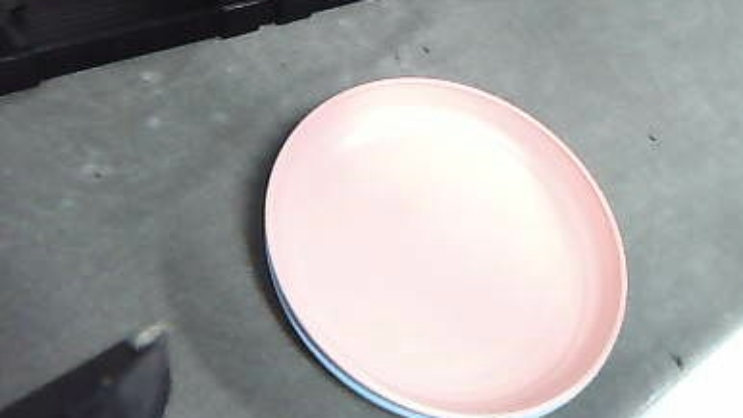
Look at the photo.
Input: Set the gripper width for the pink plate: how wide is it? Tell me briefly.
Output: The physical width of the pink plate comes out to 20.0cm.
Input: What depth would a depth sensor at the camera report for the pink plate? Tell me briefly.
Output: Along the camera's viewing axis, the pink plate is 48.4cm out.
